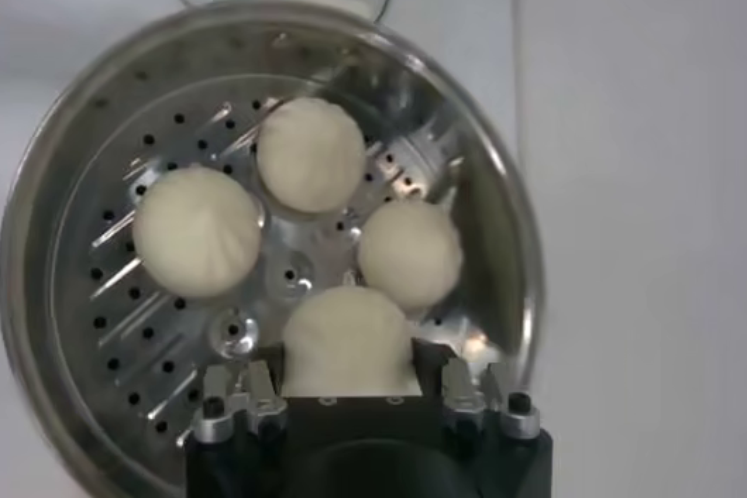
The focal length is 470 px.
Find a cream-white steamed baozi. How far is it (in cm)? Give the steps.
Position in the image: (408, 253)
Endpoints: (410, 201), (410, 309)
Size in the image = 309 - 201 = 108 px
Physical size ≈ 7.0 cm
Distance from the camera = focal length * physical size / size in the image = 470 * 7.0 / 108 = 30.5 cm
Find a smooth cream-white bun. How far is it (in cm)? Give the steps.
Position in the image: (195, 232)
Endpoints: (186, 168), (207, 296)
Size in the image = sqrt((207 - 186)^2 + (296 - 168)^2) = 130 px
Physical size ≈ 7.3 cm
Distance from the camera = focal length * physical size / size in the image = 470 * 7.3 / 130 = 26.4 cm
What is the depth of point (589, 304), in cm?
52.7
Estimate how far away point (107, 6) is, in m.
0.453
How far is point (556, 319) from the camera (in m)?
0.519
